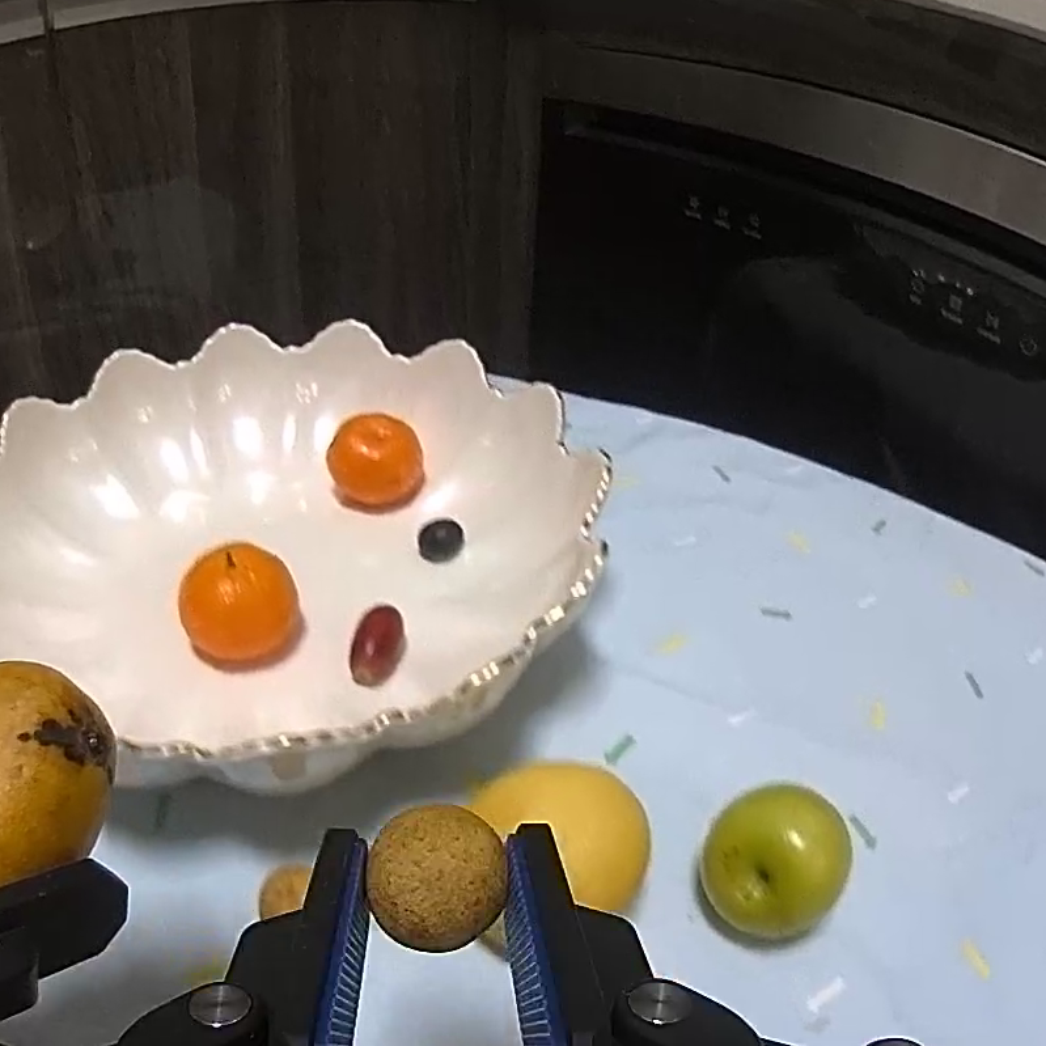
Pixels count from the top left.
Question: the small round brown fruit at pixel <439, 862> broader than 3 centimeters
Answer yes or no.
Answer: no

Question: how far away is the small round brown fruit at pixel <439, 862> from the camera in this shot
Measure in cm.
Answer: approx. 11.0 centimeters

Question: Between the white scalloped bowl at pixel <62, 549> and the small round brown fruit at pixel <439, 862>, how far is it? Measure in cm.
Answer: approx. 30.2 centimeters

